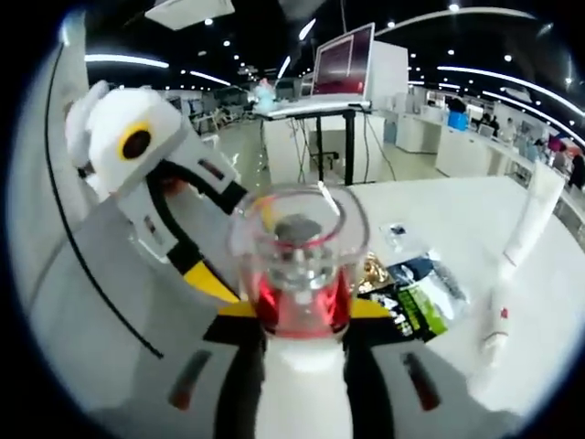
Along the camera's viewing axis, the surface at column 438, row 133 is 2780 mm out.
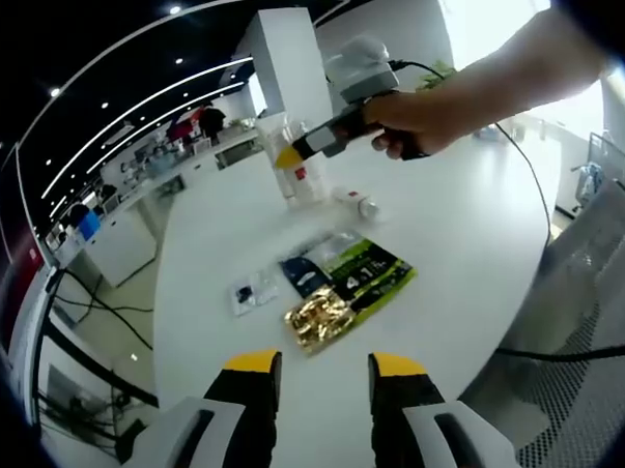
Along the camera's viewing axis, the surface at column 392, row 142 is 239 mm out.
